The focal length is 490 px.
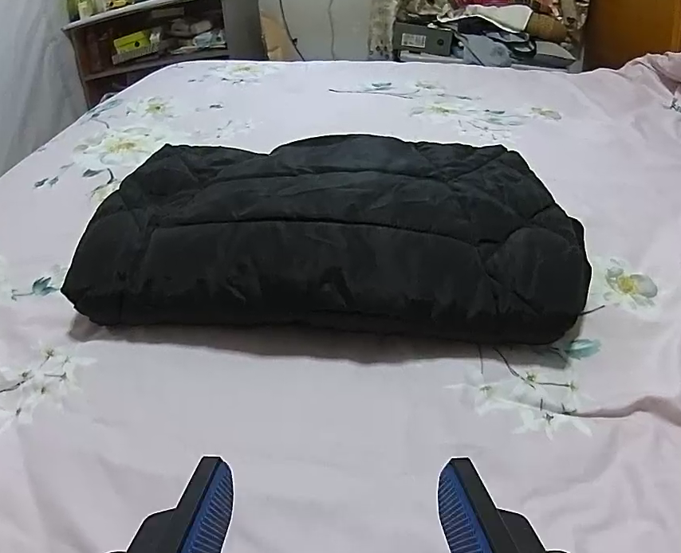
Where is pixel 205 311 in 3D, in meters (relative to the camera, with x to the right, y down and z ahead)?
(-0.119, 0.029, 0.422)

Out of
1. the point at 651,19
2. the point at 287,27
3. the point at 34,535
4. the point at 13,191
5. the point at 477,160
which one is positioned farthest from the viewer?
the point at 287,27

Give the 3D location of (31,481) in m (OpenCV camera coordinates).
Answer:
(-0.251, 0.157, 0.313)

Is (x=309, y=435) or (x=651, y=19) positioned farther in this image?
(x=651, y=19)

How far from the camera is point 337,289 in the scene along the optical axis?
40.3 centimetres

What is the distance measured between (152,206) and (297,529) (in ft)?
1.16

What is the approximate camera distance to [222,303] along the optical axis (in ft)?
1.36

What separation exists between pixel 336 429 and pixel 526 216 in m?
0.27

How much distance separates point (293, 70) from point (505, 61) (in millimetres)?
850

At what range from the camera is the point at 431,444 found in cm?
34.9

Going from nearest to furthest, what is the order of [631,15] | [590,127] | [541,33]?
[590,127]
[631,15]
[541,33]

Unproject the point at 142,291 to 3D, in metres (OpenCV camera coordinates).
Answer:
(-0.178, 0.010, 0.418)

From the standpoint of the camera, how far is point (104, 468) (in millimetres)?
329

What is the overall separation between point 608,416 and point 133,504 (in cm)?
38.9

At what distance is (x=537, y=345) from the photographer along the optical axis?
0.43 metres

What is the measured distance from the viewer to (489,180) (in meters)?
0.49

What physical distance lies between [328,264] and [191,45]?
171.6 centimetres

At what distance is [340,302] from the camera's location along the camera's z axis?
1.325 ft

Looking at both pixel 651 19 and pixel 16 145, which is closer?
pixel 651 19

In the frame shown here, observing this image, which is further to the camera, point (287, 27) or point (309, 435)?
point (287, 27)

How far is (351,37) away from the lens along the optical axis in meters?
2.01

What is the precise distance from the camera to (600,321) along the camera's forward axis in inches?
17.74

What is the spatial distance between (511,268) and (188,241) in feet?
0.94
